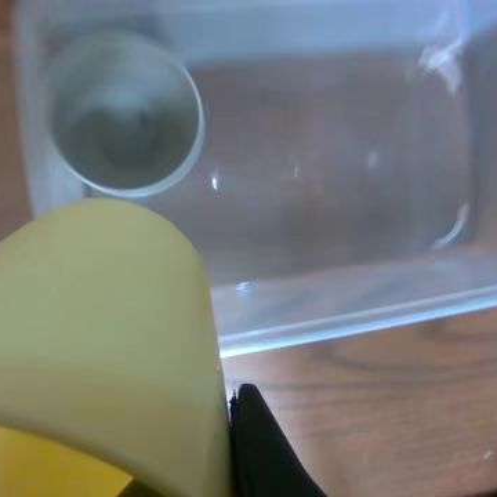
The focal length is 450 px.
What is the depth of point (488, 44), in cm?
34.0
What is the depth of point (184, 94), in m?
0.23
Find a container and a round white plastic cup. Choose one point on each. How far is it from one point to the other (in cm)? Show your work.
Container: pixel (396, 198), depth: about 34.0 cm
Round white plastic cup: pixel (126, 122), depth: about 25.9 cm
Gap across the image: about 19.2 cm
Depth gap = 34.0 - 25.9 = 8.1 cm
Straight-line distance = sqrt(gap across the image^2 + depth gap^2) = sqrt(19.2^2 + 8.1^2) = 20.8 cm
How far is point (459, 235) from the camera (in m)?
0.35
